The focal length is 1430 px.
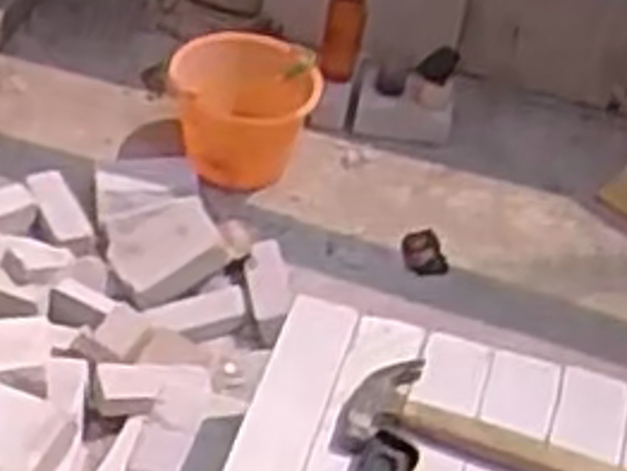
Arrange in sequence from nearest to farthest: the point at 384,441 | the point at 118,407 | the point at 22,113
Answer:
the point at 384,441 → the point at 118,407 → the point at 22,113

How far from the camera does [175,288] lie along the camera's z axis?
2.426 meters

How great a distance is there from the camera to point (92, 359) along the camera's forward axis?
2.283 meters

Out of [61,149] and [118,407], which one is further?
[61,149]

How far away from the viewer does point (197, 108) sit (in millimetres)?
2571

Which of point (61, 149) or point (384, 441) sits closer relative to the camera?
point (384, 441)

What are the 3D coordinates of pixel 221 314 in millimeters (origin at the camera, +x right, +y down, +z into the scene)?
(-156, 133, 2399)

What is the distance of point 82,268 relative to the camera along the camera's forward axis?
2437 mm

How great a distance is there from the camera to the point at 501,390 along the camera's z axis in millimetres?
1435

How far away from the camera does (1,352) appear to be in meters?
2.276

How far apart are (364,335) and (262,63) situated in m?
1.165

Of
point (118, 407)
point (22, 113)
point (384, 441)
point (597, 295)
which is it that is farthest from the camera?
point (22, 113)

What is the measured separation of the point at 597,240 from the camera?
2.663 meters

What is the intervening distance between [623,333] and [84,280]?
36.55 inches

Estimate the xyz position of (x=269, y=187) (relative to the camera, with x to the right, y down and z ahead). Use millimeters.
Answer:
(-83, -89, 2670)

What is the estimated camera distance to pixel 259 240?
97.56 inches

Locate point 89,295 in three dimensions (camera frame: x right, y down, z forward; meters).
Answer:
(-0.375, 0.100, 2.372)

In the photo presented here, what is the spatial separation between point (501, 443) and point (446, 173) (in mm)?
1403

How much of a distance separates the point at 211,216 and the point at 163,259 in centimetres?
20.8

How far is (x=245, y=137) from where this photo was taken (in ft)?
8.371

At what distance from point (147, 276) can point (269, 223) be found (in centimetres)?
27.3

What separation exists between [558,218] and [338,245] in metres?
0.428

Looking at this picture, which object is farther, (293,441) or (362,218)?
(362,218)
